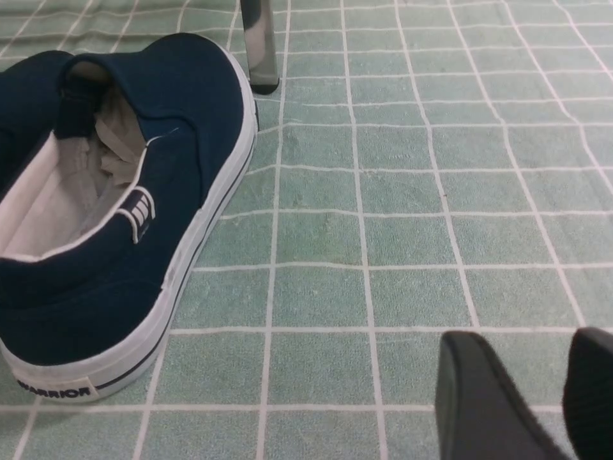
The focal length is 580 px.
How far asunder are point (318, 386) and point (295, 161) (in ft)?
0.521

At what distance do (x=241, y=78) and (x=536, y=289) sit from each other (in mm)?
219

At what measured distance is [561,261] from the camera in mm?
297

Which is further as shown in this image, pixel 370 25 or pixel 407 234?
pixel 370 25

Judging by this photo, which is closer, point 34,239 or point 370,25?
point 34,239

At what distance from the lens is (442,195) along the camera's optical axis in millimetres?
335

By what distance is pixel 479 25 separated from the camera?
49.7 cm

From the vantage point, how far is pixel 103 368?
232 millimetres

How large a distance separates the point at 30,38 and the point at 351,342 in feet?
1.354

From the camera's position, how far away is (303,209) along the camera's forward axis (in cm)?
32.8

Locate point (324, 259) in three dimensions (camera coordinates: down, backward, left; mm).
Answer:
(15, -300, -9)

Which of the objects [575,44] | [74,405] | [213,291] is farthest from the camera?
[575,44]

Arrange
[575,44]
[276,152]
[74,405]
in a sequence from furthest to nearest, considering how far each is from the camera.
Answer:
[575,44] > [276,152] > [74,405]

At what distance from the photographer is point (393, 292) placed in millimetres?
283

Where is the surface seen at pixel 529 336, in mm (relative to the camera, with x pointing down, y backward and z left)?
(48, -263, -100)

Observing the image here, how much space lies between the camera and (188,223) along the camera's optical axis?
28.3 cm

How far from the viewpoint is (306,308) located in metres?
0.277

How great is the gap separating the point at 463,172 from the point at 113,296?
22.0 centimetres

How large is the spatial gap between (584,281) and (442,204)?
0.271ft

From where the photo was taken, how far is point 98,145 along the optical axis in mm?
319

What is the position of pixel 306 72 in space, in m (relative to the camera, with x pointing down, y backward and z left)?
(-0.120, -0.444, 0.000)

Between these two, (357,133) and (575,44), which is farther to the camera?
(575,44)

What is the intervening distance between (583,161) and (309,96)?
0.185 metres
